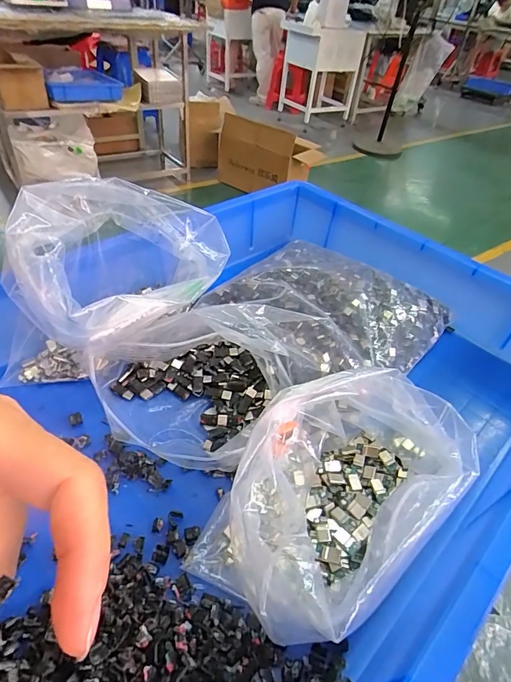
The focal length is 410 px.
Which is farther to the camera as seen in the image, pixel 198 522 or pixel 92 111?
pixel 92 111

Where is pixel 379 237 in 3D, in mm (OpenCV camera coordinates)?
(136, -113, 453)

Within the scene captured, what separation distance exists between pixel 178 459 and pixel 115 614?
3.63 inches

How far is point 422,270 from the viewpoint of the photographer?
0.431 metres

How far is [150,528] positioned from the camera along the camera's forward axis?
0.843ft

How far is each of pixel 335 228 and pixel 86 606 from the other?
439 mm

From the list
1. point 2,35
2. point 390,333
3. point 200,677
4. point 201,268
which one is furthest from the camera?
point 2,35

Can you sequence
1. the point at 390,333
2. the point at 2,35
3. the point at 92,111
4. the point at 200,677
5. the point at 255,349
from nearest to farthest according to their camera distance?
1. the point at 200,677
2. the point at 255,349
3. the point at 390,333
4. the point at 2,35
5. the point at 92,111

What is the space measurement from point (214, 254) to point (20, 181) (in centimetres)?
260.5

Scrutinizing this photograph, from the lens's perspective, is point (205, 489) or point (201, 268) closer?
point (205, 489)

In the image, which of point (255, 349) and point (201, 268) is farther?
point (201, 268)

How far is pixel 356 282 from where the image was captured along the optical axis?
413 mm

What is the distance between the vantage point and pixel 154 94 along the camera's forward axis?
2.507 m

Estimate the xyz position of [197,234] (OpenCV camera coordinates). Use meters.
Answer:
(-0.049, -0.091, 0.352)

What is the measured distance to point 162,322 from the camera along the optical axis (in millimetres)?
320

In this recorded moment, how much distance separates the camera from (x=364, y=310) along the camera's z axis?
1.280 ft

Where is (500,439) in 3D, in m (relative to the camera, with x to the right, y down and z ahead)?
(0.195, 0.079, 0.331)

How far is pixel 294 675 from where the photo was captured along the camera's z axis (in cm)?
20.7

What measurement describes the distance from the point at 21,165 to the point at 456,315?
8.621 ft

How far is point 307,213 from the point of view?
20.49 inches

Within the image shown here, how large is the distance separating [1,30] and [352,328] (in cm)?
242.6

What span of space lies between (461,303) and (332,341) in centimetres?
15.7

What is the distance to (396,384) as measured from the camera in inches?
10.75
